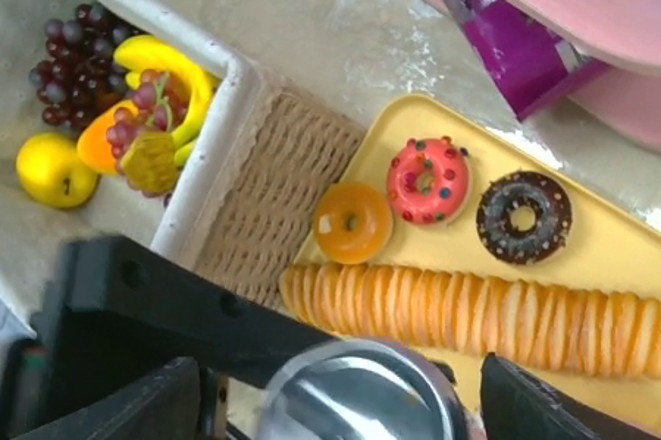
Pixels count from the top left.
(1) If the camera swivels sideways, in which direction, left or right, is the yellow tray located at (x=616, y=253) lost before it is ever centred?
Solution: left
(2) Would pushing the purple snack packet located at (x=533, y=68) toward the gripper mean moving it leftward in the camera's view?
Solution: yes
